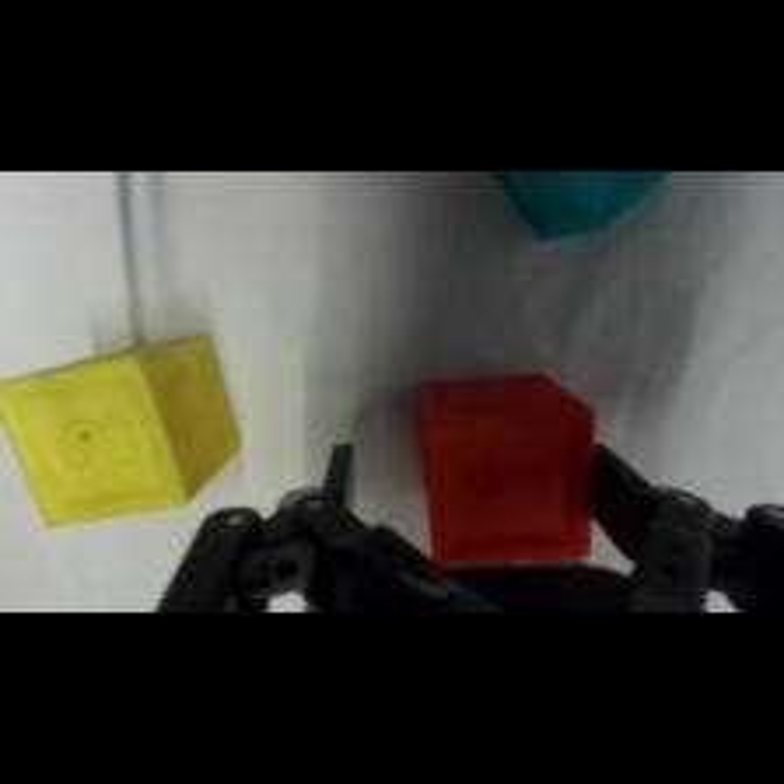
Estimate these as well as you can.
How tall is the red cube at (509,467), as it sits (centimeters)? It's 5.1 centimeters tall.
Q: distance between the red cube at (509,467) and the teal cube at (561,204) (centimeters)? The distance is about 8.6 centimeters.
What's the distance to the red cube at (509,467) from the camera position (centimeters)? Somewhere near 14.3 centimeters.
